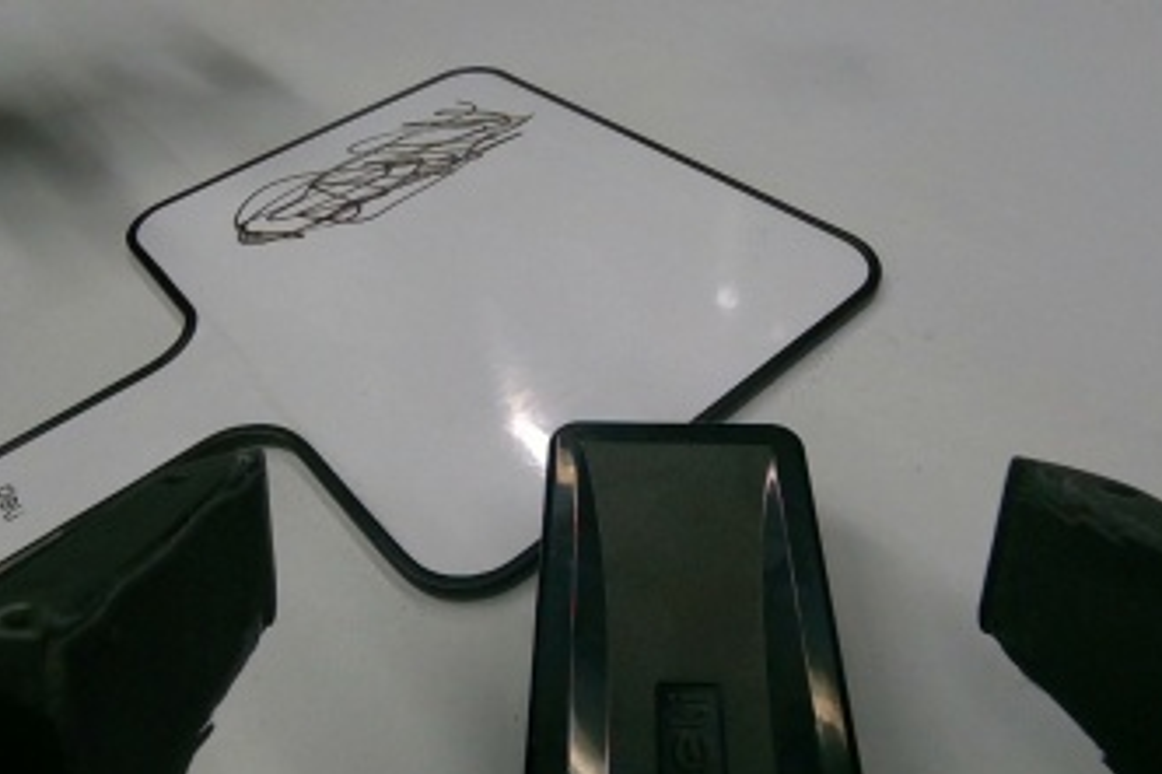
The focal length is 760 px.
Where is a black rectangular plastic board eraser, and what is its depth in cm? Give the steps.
Pixel: (691, 726)
Opposite edges: (537, 632), (834, 632)
Apparent size = 834 - 537 = 297 px
Actual size ≈ 4.7 cm
Depth = focal length * actual size / apparent size = 760 * 4.7 / 297 = 12.0 cm
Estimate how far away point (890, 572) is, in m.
0.159
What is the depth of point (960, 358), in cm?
19.5
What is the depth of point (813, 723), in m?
0.111
